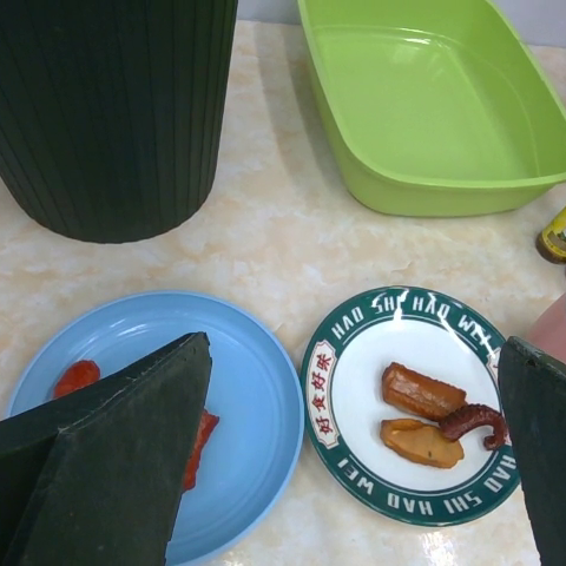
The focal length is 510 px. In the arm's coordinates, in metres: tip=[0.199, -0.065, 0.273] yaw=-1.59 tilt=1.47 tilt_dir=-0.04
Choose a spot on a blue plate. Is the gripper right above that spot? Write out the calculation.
Blue plate: at (255, 397)
Where the gripper would land: (274, 504)
Gap right in the image ≈ -0.021 m
Gap up in the image ≈ 0.079 m
Image right, in the arm's axes = (cos(yaw), sin(yaw)) = (cos(-1.59), sin(-1.59)) = (-0.019, -1.000)
Image up, in the arm's axes = (-sin(yaw), cos(yaw)) = (1.000, -0.019)
Move = gap right × image right + gap up × image up = -0.021 × (-0.019, -1.000) + 0.079 × (1.000, -0.019) = (0.079, 0.019) m
New position = tip + move = (0.199, -0.065) + (0.079, 0.019) = (0.278, -0.046) m
Length of the move = √(0.079² + 0.019²) = 0.081 m
Lined up (within 0.02 m)? 0.081 ≥ 0.02, so no
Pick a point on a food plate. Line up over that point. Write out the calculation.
Food plate: at (405, 324)
Where the gripper would land: (274, 504)
Gap right in the image ≈ 0.105 m
Gap up in the image ≈ 0.160 m
Image right, in the arm's axes = (cos(yaw), sin(yaw)) = (cos(-1.59), sin(-1.59)) = (-0.019, -1.000)
Image up, in the arm's axes = (-sin(yaw), cos(yaw)) = (1.000, -0.019)
Move = gap right × image right + gap up × image up = 0.105 × (-0.019, -1.000) + 0.160 × (1.000, -0.019) = (0.158, -0.108) m
New position = tip + move = (0.199, -0.065) + (0.158, -0.108) = (0.357, -0.173) m
Length of the move = √(0.158² + (-0.108)²) = 0.191 m
Lined up before the move (within 0.02 m)? 0.191 ≥ 0.02, so no
